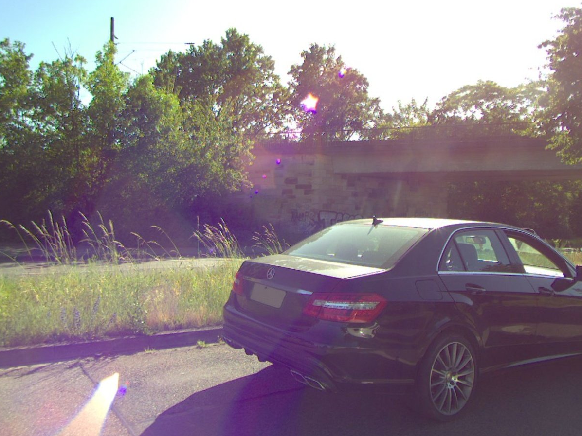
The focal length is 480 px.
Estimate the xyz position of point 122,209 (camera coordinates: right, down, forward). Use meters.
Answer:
(-8.93, -0.41, 24.53)

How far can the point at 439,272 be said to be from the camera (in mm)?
3950

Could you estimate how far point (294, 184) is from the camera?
3076cm

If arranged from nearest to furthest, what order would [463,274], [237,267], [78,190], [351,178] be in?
[237,267], [463,274], [78,190], [351,178]

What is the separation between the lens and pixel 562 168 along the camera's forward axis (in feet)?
101

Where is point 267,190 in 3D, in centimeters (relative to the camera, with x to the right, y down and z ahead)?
(-158, -173, 3108)

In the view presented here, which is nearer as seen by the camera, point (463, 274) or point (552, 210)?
point (463, 274)

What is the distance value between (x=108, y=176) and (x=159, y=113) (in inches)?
163

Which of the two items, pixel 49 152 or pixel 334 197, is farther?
pixel 334 197

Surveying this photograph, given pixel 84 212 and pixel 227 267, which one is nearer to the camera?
pixel 227 267

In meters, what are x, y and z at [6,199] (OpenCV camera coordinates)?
(-15.52, -1.00, 24.45)

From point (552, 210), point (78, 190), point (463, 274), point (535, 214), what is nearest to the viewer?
point (463, 274)

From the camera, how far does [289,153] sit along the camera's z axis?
30837 millimetres

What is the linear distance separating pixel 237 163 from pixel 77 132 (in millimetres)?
8796

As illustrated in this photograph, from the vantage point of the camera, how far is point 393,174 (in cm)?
3469

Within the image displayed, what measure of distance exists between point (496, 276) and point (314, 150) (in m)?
26.2

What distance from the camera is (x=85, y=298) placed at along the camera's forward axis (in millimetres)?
6130

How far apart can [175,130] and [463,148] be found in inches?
665

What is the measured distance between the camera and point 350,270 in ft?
11.1

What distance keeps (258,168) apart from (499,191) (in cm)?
2851

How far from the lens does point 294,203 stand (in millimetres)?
30696

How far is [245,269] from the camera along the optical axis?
2.93 metres

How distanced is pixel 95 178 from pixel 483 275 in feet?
74.1
